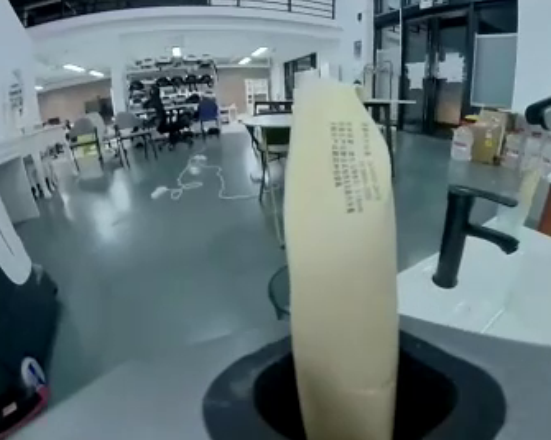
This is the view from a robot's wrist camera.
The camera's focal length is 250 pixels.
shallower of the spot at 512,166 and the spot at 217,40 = spot at 512,166
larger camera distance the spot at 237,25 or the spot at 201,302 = spot at 237,25
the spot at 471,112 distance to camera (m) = 3.21
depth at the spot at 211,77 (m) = 5.12
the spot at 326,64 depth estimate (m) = 5.72
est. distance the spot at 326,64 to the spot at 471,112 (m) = 4.02
